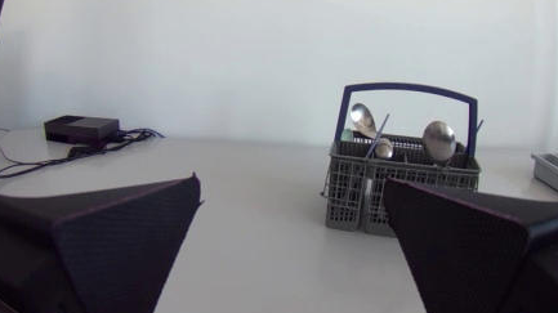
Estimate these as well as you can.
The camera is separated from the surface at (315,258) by 36.6 centimetres.
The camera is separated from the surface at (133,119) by 82.6 centimetres.
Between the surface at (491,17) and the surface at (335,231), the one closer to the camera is the surface at (335,231).
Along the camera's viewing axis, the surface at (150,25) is 72.6 centimetres out.
